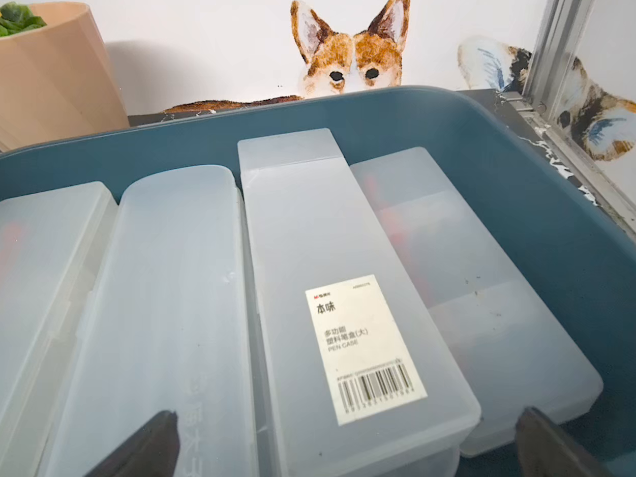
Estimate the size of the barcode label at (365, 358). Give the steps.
Actual size ≈ 5.4 cm
Edges: (341, 282), (383, 411)
Size in pixels = √((383 - 341)² + (411 - 282)²) = 136 px
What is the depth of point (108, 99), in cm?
34.0
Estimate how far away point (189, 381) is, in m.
0.142
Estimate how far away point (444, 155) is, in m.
0.267
